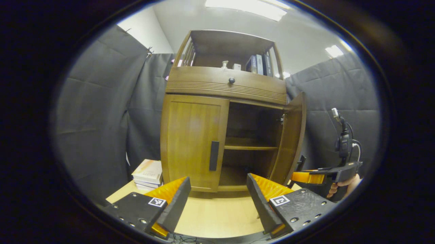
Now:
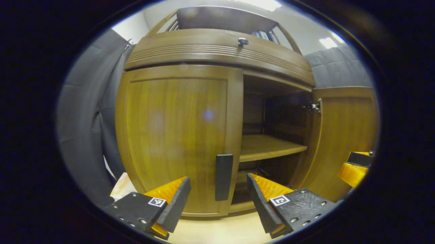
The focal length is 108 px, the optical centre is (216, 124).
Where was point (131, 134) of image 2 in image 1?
moved
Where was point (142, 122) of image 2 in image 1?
moved
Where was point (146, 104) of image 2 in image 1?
moved
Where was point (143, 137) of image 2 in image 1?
moved
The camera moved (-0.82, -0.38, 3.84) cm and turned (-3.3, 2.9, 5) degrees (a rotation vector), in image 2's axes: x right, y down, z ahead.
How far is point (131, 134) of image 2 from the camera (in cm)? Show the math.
In image 1: it moved, so can't triangulate
Estimated depth ≈ 15.1 cm
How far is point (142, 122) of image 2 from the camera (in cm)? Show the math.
In image 1: it moved, so can't triangulate
Estimated depth ≈ 15.4 cm
